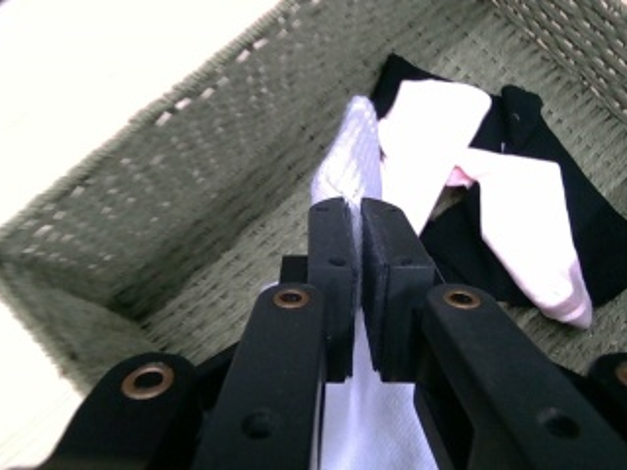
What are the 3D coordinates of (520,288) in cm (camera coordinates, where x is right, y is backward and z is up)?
(13.9, -28.1, -3.6)

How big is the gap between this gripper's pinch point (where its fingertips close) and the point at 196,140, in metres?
0.169

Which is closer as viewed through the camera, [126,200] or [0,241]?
[0,241]

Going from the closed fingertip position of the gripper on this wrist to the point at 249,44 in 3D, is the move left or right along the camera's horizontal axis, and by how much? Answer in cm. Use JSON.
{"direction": "left", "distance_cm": 4.6}

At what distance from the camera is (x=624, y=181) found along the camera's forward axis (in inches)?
12.43

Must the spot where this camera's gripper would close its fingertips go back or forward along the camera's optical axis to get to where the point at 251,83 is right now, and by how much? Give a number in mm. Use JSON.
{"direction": "forward", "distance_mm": 136}

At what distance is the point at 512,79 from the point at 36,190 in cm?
37.8

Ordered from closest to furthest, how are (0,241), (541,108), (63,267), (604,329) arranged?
1. (0,241)
2. (63,267)
3. (604,329)
4. (541,108)

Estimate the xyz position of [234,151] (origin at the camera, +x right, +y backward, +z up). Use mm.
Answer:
(-54, -293, 57)

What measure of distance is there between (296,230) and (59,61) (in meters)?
0.238

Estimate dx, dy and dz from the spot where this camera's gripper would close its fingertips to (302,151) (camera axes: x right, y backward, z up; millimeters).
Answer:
(-20, -211, 65)

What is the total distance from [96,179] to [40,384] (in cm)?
17.2

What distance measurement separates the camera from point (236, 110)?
0.257 m

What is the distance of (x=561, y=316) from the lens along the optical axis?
0.881 feet

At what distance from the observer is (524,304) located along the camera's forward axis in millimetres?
289

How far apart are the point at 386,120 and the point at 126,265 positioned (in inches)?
8.32

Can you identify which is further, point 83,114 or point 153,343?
point 83,114

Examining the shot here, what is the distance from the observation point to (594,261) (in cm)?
29.2

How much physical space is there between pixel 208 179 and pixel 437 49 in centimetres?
21.0

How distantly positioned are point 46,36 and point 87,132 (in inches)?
3.74

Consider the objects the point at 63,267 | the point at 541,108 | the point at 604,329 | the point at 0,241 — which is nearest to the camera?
the point at 0,241

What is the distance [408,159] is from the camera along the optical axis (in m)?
0.299

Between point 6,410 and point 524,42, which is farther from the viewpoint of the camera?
point 524,42

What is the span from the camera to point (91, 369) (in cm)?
19.4

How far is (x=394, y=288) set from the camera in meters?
0.085

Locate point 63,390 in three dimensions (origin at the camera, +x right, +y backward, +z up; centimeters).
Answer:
(-17.0, -29.2, -10.6)

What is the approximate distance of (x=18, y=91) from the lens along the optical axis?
0.339 meters
